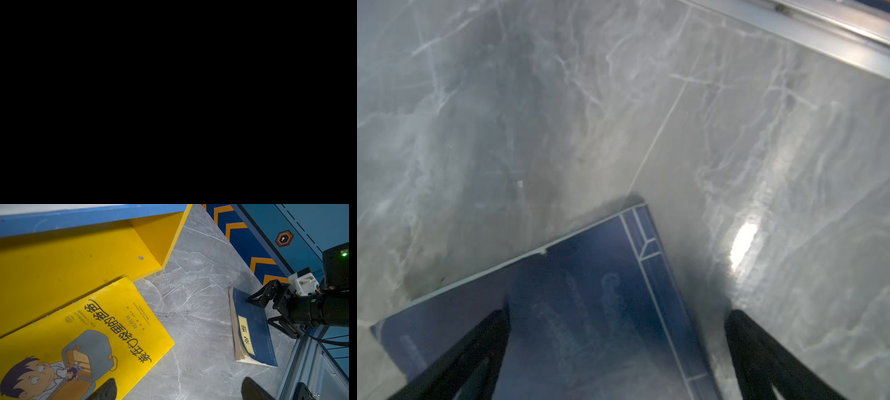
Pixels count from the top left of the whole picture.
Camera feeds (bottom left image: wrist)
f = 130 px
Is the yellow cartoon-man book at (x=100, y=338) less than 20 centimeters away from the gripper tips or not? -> Yes.
